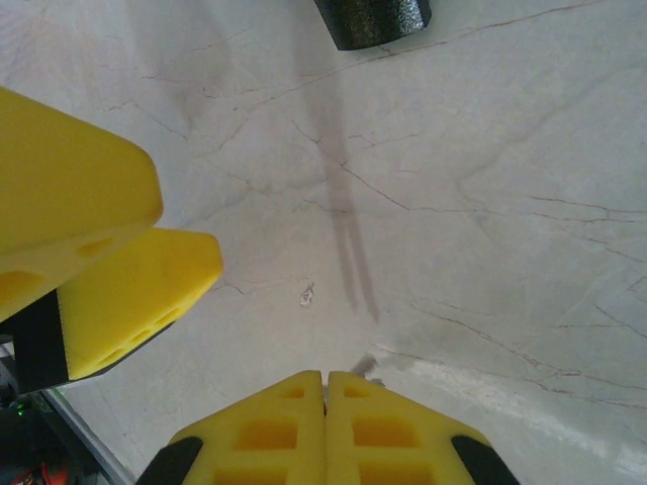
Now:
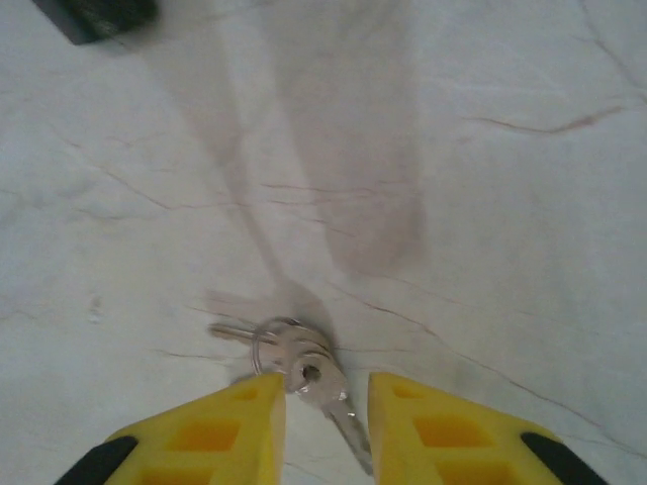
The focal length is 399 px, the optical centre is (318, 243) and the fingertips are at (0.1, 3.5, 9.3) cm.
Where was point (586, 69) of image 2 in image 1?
out of view
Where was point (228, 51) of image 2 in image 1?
[510, 57]
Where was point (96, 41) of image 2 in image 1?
[357, 48]
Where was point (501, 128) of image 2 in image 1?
out of view
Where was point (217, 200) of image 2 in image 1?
[467, 206]
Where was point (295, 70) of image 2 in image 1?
[594, 79]
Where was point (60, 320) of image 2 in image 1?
[267, 298]
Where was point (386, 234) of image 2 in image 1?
out of view
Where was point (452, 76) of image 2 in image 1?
out of view
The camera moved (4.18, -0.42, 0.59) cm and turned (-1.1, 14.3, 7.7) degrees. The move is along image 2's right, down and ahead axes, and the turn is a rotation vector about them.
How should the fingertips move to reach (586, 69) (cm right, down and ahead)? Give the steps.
In image 1: out of view, so can't triangulate
Depth ≈ 7.9 cm
Right of the camera = (x − centre x) × depth ÷ focal length = (586 − 318) × 7.9 ÷ 399 = 5.3 cm
Down from the camera = (y − centre y) × depth ÷ focal length = (69 − 243) × 7.9 ÷ 399 = -3.4 cm
Offset = (right, down, depth) − fingertips = (5.3, -3.4, 7.9) − (0.1, 3.5, 9.3) = (5.2, -6.9, -1.4) cm
Would the fingertips close on that exact spot? no
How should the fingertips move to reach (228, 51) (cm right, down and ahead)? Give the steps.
In image 1: (510, 57)
Lens distortion: small
Corrected for the turn = (510, 57) rotated by (1.1, -14.3, -7.7) degrees = (375, 46)
Shift in x = 375 − 228 = 147 px
Pixels from centre = 375 − 318 = 57 px
Depth = (focal length × move right − pixels from centre × move ahead) ÷ shift = (399 × 4.18 − 57 × 0.59) ÷ 147 = (1667.82 − 33.63) ÷ 147 = 1634.19 ÷ 147 = 11.1 cm
Right of the camera = (x − centre x) × depth ÷ focal length = (228 − 318) × 11.1 ÷ 399 = -2.5 cm
Down from the camera = (y − centre y) × depth ÷ focal length = (51 − 243) × 11.1 ÷ 399 = -5.3 cm
Offset = (right, down, depth) − fingertips = (-2.5, -5.3, 11.1) − (0.1, 3.5, 9.3) = (-2.6, -8.8, 1.8) cm
Would the fingertips close on that exact spot? no
